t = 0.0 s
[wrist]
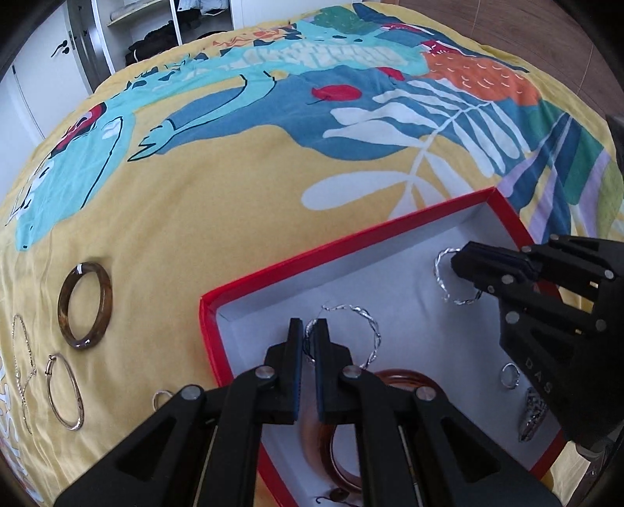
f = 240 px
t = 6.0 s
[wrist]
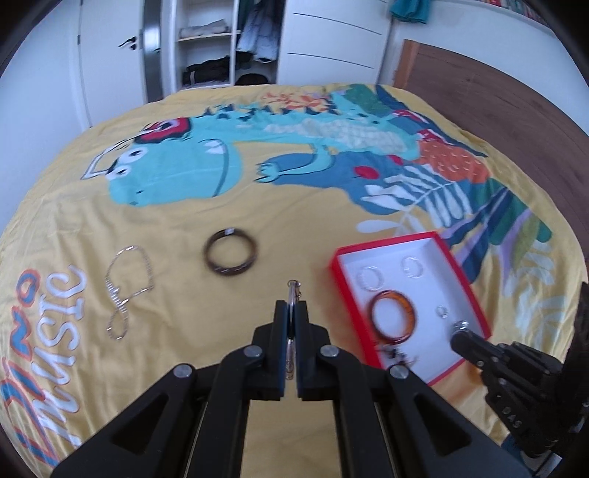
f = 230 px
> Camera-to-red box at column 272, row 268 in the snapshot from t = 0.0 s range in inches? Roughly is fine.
4 in
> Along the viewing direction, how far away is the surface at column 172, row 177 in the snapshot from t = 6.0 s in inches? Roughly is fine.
16 in
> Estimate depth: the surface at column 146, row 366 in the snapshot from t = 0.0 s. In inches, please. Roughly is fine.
4 in
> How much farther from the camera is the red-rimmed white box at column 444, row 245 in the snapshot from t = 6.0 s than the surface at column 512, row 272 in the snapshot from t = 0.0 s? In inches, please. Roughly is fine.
9 in
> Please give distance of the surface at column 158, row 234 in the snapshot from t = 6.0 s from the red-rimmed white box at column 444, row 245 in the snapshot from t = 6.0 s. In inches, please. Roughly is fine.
18 in
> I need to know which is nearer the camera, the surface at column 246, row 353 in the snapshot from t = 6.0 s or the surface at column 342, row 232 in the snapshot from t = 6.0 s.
The surface at column 246, row 353 in the snapshot from t = 6.0 s
